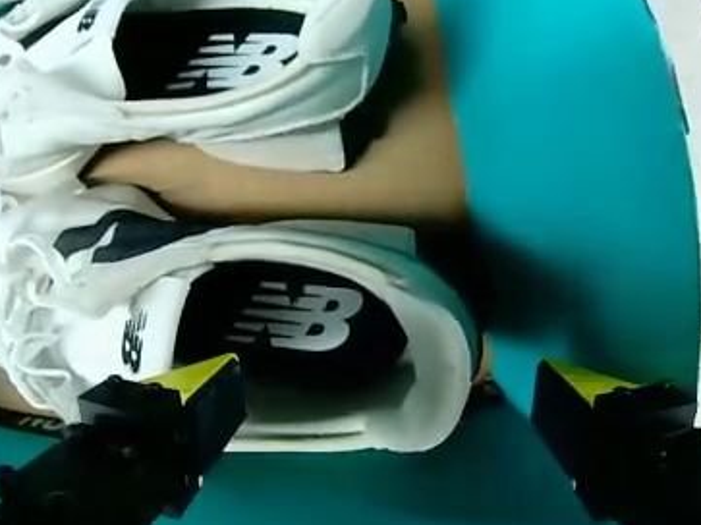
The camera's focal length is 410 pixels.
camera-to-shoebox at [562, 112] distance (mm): 109
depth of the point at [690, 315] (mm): 71
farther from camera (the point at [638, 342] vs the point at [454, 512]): point at [454, 512]
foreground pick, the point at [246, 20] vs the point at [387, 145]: point at [246, 20]
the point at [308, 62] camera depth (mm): 114
